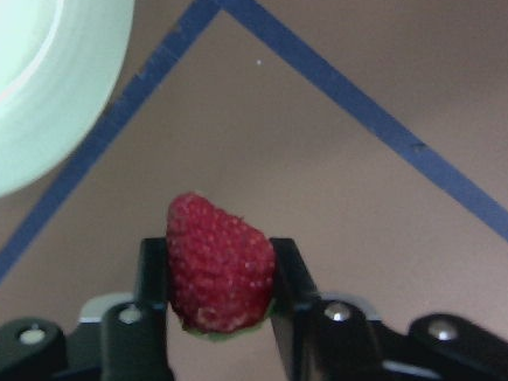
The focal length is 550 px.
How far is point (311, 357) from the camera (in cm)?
10.4
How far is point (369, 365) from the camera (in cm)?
9.0
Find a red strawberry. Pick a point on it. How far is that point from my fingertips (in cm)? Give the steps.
Where the fingertips would meet: at (219, 272), depth ≈ 15.9 cm
Red strawberry: at (221, 258), depth ≈ 13.3 cm
Forward = object depth - fingertip depth = 13.3 - 15.9 = -2.6 cm
Right of the fingertips ≈ -0.1 cm
Down from the fingertips ≈ -1.0 cm
Total distance = sqrt(forward^2 + right^2 + down^2) = sqrt((-2.6)^2 + (-0.1)^2 + (-1.0)^2) = 2.8 cm
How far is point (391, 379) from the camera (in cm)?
8.4
